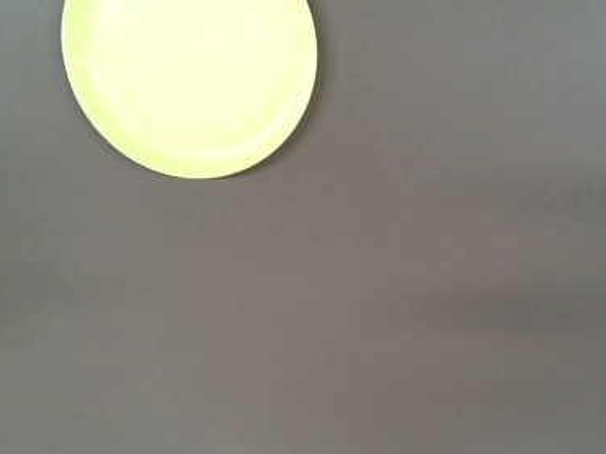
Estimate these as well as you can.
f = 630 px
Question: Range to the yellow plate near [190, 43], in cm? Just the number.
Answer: 48.8

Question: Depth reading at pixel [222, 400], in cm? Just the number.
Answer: 57.7

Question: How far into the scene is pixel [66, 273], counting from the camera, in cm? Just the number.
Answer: 55.0

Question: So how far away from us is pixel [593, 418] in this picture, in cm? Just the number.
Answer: 56.5

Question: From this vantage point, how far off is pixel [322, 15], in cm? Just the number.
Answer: 48.3

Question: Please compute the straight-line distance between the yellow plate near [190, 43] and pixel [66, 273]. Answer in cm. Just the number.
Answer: 22.2

